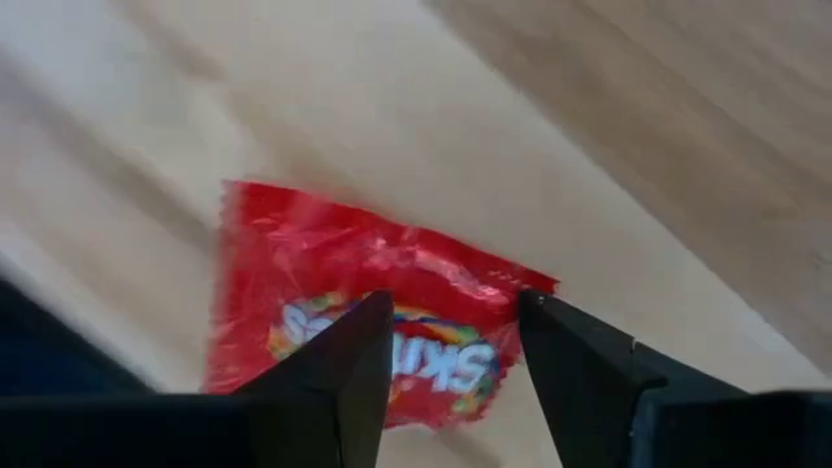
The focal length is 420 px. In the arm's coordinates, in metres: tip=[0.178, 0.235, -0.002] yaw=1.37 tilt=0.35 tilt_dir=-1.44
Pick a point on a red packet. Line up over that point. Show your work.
Red packet: pixel (410, 277)
Where the gripper would land: (467, 302)
Offset right in the image ~ -0.015 m
Offset up in the image ~ 0.005 m
Image right, in the arm's axes = (cos(yaw), sin(yaw)) = (cos(1.37), sin(1.37)) = (0.199, 0.980)
Image up, in the arm's axes = (-sin(yaw), cos(yaw)) = (-0.980, 0.199)
Move = offset right * image right + offset up * image up = -0.015 * (0.199, 0.980) + 0.005 * (-0.980, 0.199) = (-0.008, -0.014) m
New position = tip + move = (0.178, 0.235) + (-0.008, -0.014) = (0.170, 0.221) m
Distance to move = sqrt((-0.008)**2 + (-0.014)**2) = 0.016 m
Already lined up (within 0.02 m)? 0.016 < 0.02, so yes
